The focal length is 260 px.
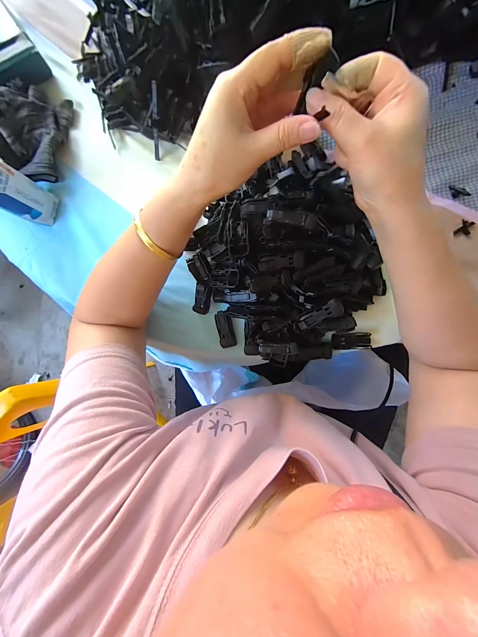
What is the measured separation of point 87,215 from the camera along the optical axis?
37.7cm

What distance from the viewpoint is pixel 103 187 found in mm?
381

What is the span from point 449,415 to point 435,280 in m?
0.13

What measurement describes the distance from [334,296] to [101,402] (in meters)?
0.24

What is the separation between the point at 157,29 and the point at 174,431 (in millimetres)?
462

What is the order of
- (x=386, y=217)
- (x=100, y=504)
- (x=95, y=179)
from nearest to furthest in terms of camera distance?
(x=100, y=504) → (x=386, y=217) → (x=95, y=179)

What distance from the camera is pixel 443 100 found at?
34.0 centimetres

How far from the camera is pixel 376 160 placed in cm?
18.2

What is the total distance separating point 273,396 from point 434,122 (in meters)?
0.42

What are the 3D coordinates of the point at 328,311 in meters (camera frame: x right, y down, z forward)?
(0.093, -0.007, 0.265)

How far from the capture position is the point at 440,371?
268 millimetres

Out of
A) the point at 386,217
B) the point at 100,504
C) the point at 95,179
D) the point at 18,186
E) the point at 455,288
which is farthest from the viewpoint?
the point at 95,179

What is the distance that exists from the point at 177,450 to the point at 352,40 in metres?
0.51

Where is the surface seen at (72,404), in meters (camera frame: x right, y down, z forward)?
(-0.141, 0.073, 0.216)

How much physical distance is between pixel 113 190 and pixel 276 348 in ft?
1.09

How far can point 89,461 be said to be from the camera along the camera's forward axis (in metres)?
0.18

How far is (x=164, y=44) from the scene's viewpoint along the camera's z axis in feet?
1.05

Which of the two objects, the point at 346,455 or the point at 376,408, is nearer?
the point at 346,455

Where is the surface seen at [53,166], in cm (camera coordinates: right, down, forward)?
(-27.0, -22.2, 37.1)

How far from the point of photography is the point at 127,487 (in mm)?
178

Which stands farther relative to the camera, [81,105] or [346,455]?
[81,105]

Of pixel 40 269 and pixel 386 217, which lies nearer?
pixel 386 217

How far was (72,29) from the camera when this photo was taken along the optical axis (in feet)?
1.42
